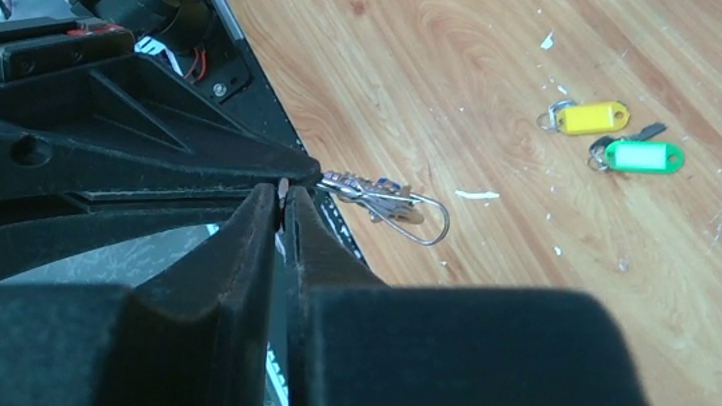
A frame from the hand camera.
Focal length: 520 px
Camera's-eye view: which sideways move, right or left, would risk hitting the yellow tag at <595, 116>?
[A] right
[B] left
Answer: [A]
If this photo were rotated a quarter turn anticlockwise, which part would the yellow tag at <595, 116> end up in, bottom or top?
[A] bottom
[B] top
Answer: [B]
